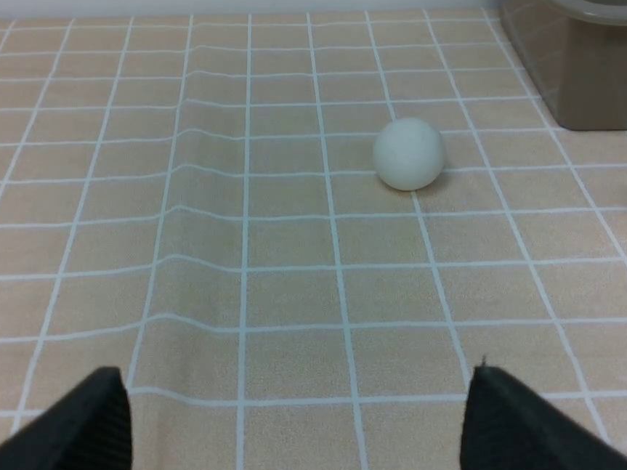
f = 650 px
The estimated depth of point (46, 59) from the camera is 47.9 centimetres.
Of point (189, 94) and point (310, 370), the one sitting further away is point (189, 94).
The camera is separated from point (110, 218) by 35.3 centimetres.
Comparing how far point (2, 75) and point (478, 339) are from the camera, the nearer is point (478, 339).
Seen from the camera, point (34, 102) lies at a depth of 43.6 centimetres.
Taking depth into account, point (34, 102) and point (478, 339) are 32.6 centimetres apart.
